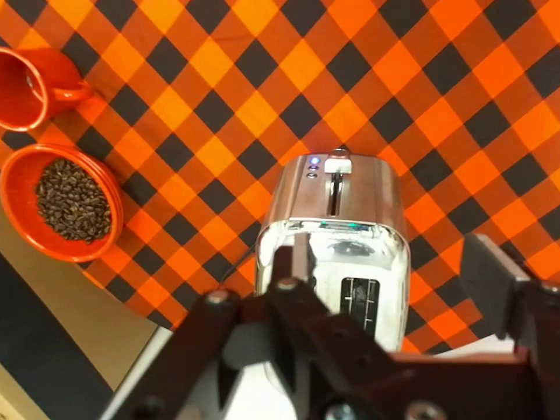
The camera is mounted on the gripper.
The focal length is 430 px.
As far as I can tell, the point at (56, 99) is 51.0cm from the camera.
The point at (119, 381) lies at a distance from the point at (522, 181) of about 101.9cm.
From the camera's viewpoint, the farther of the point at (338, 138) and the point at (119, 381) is the point at (119, 381).
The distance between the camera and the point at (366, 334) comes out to 9.6cm.
